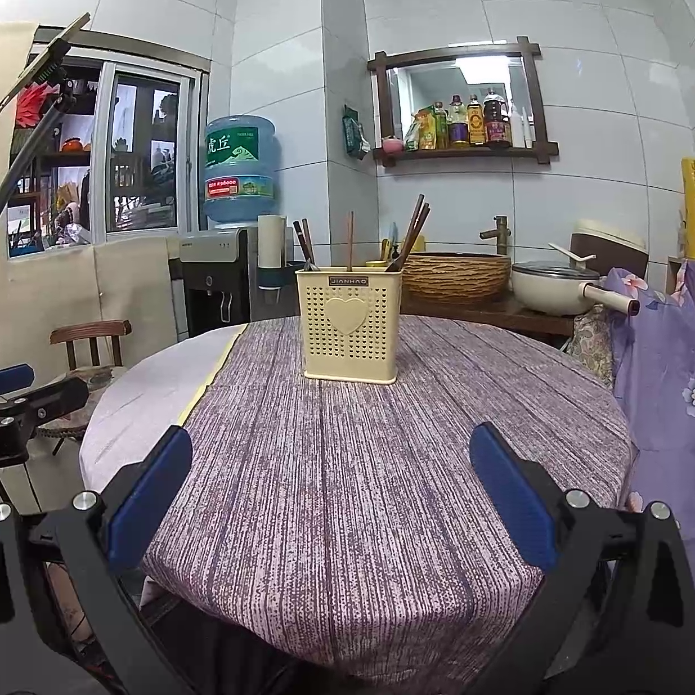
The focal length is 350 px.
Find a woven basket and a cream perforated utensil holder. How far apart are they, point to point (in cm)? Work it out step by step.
Woven basket: pixel (431, 277), depth ≈ 99.3 cm
Cream perforated utensil holder: pixel (350, 310), depth ≈ 46.0 cm
Gap in the image plane ≈ 30.5 cm
Depth gap = 99.3 − 46.0 = 53.3 cm
Distance = √(gap in the image plane² + depth gap²) = √(30.5² + 53.3²) = 61.4 cm
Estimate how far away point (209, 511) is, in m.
0.236
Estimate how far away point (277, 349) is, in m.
0.637
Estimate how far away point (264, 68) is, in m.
1.132
